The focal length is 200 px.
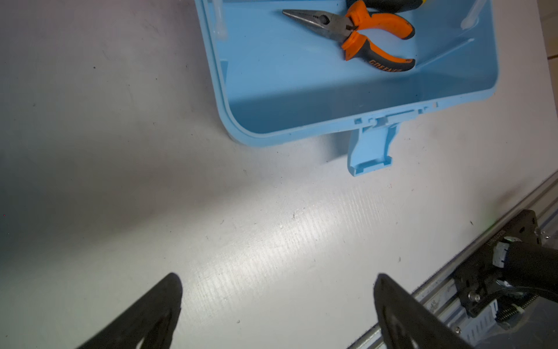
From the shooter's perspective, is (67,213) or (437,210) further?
(437,210)

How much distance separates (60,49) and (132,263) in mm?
159

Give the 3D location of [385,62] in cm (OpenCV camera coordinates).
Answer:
(11.7, -11.2, 21.3)

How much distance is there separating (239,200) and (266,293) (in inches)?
3.61

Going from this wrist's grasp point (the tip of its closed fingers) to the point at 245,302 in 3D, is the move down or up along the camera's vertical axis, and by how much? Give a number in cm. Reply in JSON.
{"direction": "down", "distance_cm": 6.6}

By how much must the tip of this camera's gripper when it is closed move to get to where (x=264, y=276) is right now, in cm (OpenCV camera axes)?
(-1.3, 4.5, 9.7)

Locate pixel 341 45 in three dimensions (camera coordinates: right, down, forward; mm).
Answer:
(67, -127, 207)

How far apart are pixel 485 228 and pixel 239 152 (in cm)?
38.6

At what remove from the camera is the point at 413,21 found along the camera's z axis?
23.2cm

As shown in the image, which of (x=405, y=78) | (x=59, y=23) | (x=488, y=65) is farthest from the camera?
(x=405, y=78)

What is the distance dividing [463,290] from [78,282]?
441mm

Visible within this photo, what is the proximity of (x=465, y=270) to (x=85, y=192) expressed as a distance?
44.3cm

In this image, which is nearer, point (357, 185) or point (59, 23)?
point (59, 23)

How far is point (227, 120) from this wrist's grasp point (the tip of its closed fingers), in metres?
0.086

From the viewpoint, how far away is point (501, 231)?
306mm

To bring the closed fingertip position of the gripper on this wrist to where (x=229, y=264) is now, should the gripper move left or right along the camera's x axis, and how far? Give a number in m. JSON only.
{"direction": "left", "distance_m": 0.046}

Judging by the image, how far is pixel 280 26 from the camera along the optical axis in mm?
188

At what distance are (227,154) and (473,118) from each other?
355mm

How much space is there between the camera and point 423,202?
0.257 meters

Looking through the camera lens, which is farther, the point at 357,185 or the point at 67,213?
the point at 357,185

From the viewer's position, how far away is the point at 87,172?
14.8 cm

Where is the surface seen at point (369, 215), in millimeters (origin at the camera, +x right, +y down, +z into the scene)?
(108, 47, 231)

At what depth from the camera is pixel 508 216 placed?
315 millimetres

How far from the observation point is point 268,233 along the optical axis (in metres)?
0.193

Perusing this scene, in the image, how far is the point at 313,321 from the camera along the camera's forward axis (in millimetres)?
210

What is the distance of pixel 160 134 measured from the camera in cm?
16.3

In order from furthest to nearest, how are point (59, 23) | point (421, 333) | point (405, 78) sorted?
1. point (405, 78)
2. point (59, 23)
3. point (421, 333)
